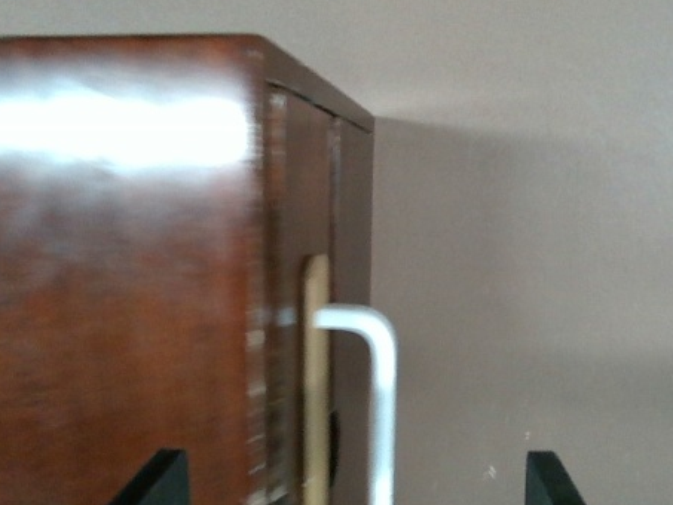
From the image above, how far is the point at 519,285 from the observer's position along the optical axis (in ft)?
1.17

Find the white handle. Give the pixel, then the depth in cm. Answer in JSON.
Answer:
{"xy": [379, 452], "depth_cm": 23.8}

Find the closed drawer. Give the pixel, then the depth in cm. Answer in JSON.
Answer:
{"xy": [312, 346], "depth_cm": 21.8}

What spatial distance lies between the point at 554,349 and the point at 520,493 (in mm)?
102

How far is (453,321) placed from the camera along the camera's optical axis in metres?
0.37

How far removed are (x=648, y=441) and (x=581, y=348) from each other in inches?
2.96

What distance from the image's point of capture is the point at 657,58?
1.059ft

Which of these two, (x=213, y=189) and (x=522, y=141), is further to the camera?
(x=522, y=141)

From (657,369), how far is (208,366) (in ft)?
0.96

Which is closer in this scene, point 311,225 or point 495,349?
point 311,225

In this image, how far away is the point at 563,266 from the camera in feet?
1.14

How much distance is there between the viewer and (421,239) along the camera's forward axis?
0.37 meters

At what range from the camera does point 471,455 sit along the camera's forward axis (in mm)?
376

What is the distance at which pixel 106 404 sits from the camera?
0.613 feet

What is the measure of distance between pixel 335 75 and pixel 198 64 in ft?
0.70

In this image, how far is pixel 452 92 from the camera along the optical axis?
1.158ft

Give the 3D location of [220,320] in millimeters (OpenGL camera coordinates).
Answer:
(-34, -20, -175)

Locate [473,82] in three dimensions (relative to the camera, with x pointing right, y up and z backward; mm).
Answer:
(84, 105, -349)

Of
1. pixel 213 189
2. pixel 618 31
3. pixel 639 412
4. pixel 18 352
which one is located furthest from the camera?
pixel 639 412
